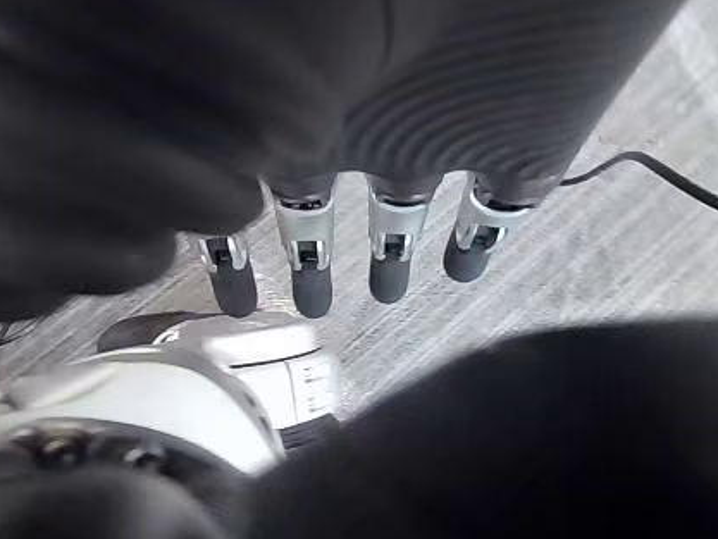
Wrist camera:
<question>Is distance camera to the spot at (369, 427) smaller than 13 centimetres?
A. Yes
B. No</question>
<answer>A.</answer>
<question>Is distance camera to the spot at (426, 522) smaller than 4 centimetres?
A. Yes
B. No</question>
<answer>B.</answer>
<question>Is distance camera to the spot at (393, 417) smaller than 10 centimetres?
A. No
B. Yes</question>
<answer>B.</answer>
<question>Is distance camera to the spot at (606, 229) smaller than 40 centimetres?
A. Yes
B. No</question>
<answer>B.</answer>
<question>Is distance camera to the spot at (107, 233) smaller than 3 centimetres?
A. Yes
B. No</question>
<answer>B.</answer>
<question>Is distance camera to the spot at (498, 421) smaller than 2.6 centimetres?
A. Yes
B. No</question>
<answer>B.</answer>
